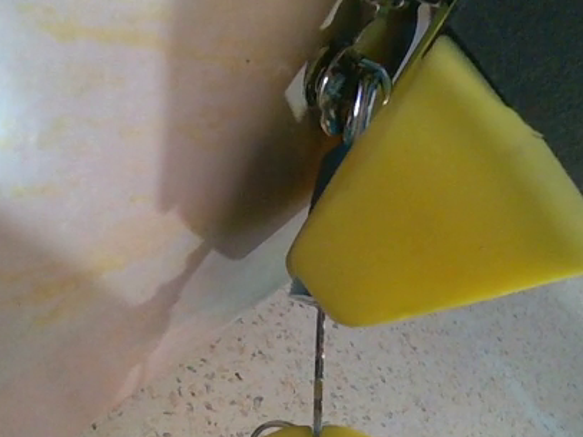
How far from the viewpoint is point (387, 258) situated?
0.277 ft

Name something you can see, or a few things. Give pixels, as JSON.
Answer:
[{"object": "key", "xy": [318, 370]}, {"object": "silvery shackle", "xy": [347, 86]}]

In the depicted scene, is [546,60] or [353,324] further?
[353,324]

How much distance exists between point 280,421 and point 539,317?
312mm

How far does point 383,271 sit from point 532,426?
298 millimetres

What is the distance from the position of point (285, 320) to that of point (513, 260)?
0.597 feet

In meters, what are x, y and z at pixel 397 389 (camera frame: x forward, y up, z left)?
(0.267, -0.084, -0.052)

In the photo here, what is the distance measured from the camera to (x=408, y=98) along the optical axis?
0.248ft

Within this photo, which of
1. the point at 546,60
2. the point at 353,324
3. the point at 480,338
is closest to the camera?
the point at 546,60

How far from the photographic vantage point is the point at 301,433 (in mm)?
84

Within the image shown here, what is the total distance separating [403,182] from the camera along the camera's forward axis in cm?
7.9

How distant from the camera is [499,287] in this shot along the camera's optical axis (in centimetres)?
7.7

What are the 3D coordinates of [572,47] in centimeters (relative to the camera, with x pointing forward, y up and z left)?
(7.1, 2.2, -3.6)

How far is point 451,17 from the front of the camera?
7.4 centimetres

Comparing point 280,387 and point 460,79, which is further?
point 280,387

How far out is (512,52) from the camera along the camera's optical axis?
0.073 meters

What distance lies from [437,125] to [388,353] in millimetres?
224

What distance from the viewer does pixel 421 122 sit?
0.248 ft
